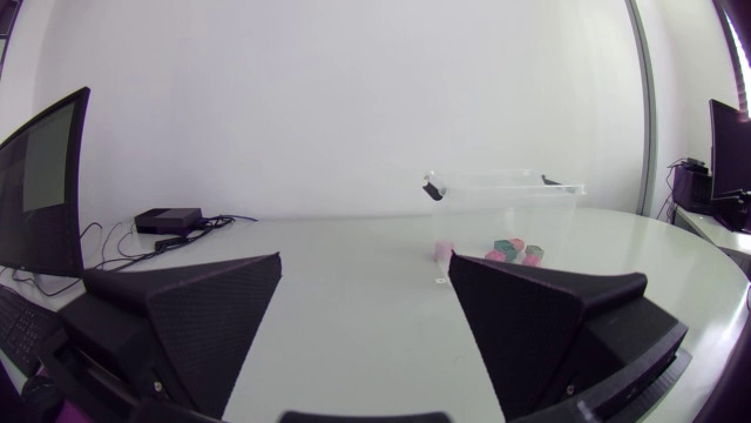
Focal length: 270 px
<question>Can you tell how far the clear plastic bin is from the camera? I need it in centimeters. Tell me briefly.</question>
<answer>37.6 centimeters or so.</answer>
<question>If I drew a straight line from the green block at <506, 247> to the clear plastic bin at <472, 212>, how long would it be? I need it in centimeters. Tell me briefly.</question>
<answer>11.0 centimeters or so.</answer>
